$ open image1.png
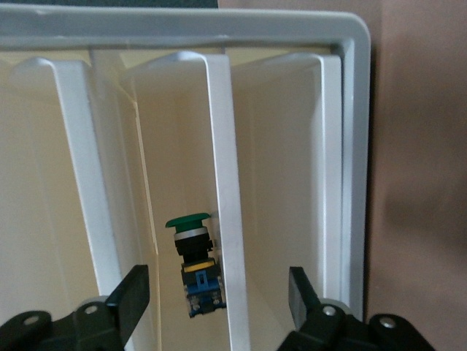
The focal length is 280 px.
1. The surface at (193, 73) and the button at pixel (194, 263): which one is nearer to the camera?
The surface at (193, 73)
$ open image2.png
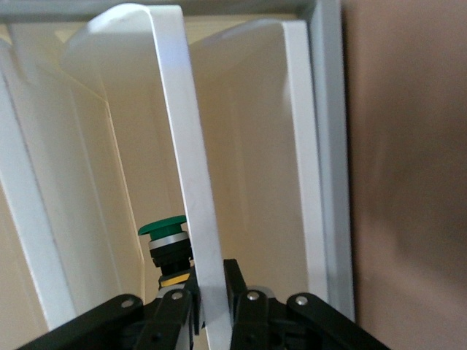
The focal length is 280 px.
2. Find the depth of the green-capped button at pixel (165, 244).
0.204 m
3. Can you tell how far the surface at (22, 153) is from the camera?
0.112 m
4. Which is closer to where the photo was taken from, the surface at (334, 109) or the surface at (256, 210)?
The surface at (334, 109)
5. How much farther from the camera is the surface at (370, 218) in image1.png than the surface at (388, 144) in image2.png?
0.049 m
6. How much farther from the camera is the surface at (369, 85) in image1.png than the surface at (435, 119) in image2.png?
0.056 m
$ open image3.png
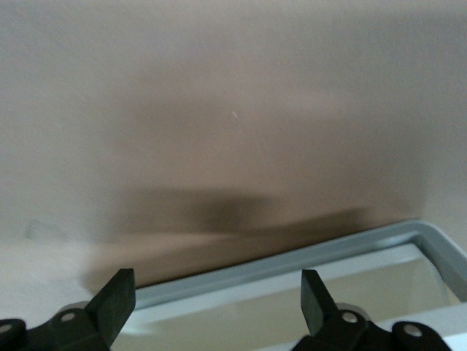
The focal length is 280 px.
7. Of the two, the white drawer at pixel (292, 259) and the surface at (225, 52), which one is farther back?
The white drawer at pixel (292, 259)
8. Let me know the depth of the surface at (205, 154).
0.163 m
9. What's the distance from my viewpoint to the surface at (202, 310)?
0.202 m
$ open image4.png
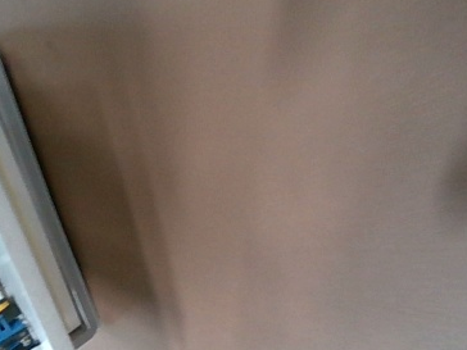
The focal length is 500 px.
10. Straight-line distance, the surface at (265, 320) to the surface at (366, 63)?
0.156 m
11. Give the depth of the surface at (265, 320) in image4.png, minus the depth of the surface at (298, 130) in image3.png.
0.116 m
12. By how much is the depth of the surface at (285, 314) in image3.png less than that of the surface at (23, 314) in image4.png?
0.104 m
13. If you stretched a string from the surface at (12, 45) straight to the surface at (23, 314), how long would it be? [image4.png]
0.192 m
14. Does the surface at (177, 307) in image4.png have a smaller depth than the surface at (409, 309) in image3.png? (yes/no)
No
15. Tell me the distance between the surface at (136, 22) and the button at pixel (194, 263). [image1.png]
0.174 m
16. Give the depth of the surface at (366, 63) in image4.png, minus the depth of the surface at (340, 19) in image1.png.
0.029 m
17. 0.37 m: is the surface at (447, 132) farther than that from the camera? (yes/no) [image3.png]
No
